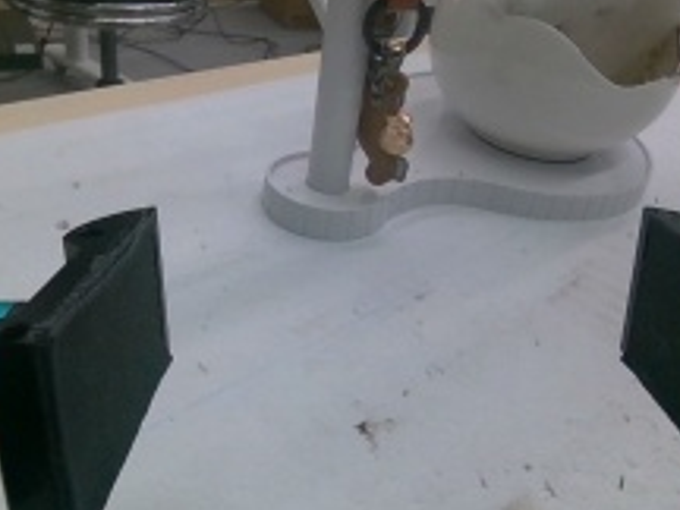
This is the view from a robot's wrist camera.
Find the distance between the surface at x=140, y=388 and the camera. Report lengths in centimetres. 9.4 centimetres.
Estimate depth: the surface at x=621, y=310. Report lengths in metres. 0.295 metres.
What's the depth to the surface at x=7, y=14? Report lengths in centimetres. 219.1 centimetres.
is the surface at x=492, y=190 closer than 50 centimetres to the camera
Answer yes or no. Yes.
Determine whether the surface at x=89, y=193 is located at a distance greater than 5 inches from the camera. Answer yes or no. Yes.
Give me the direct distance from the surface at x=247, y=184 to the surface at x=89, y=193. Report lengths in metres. 0.074 metres.
